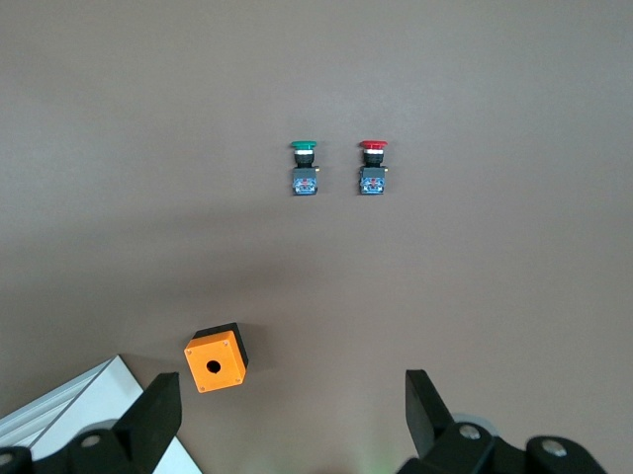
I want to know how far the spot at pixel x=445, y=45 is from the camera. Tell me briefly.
The distance between the lens and the spot at pixel x=445, y=45 is 54.9 cm.
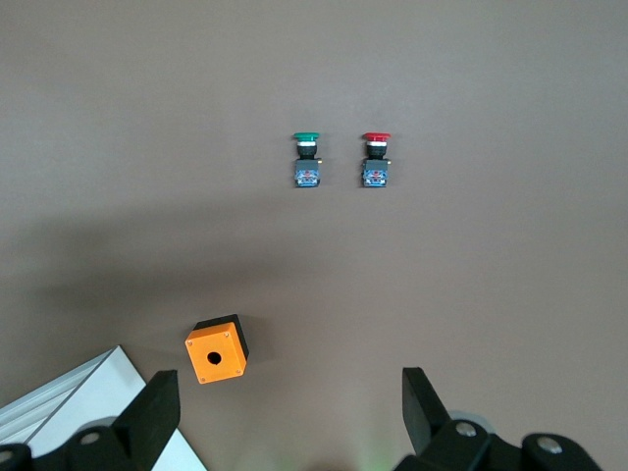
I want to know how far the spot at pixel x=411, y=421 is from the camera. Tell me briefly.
The distance between the lens and the spot at pixel x=411, y=421 is 13.2 cm.
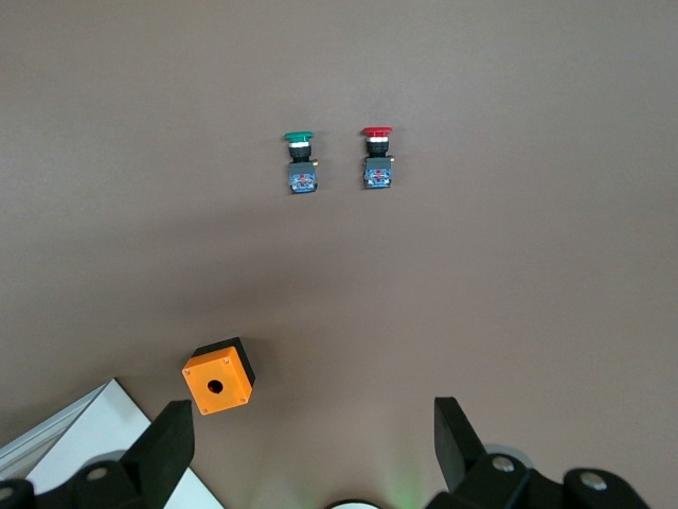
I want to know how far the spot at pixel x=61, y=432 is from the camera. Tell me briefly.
The distance between the lens and the spot at pixel x=61, y=432 is 53.0 cm.
